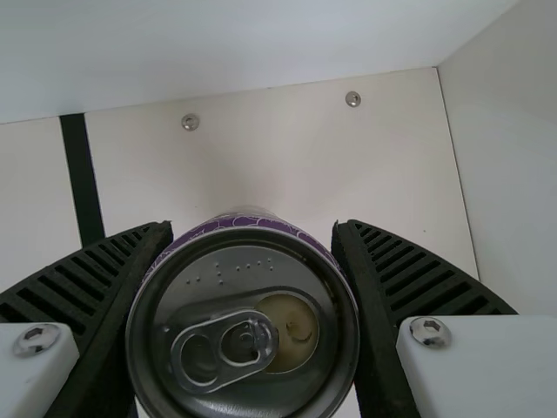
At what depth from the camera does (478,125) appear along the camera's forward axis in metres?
0.27

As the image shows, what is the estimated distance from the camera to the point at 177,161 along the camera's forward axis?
27.2 centimetres

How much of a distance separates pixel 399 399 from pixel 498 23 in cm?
27.9

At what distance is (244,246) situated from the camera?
3.36 inches

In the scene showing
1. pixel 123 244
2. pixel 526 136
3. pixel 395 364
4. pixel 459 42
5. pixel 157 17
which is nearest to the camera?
pixel 395 364

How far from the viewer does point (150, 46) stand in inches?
7.68

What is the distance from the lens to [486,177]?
0.28 meters

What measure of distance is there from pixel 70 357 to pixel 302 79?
0.860 ft

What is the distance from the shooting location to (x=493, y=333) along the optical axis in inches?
2.46

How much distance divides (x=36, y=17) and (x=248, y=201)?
170 millimetres

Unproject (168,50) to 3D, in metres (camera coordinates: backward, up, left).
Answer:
(-0.203, 0.094, 0.066)

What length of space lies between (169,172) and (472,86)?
252 millimetres

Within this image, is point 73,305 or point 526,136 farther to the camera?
point 526,136

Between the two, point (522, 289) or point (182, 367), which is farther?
point (522, 289)

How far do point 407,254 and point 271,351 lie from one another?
4.4 centimetres

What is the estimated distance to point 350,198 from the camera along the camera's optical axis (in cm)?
28.8

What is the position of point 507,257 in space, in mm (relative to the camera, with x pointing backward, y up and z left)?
(-268, -39, -181)

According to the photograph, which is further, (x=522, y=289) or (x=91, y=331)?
(x=522, y=289)

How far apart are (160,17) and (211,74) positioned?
0.07 m

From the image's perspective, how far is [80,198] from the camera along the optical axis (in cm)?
26.1

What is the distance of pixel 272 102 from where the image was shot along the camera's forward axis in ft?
0.93

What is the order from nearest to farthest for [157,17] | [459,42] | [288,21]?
[157,17]
[288,21]
[459,42]

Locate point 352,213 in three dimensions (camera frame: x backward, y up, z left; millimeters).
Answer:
(-288, -4, -62)
